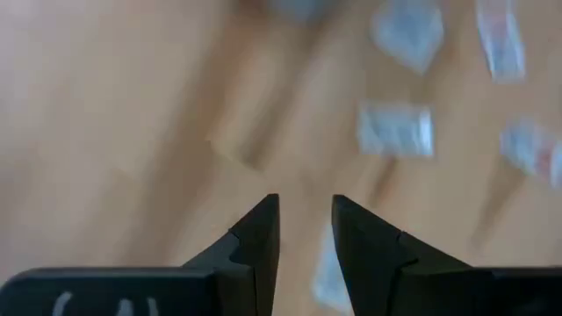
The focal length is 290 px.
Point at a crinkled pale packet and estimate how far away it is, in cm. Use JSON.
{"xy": [395, 125], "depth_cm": 23.6}
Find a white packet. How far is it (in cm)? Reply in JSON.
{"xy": [498, 29], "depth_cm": 24.4}
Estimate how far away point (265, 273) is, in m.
0.071
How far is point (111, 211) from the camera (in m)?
0.217
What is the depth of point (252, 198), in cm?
22.7
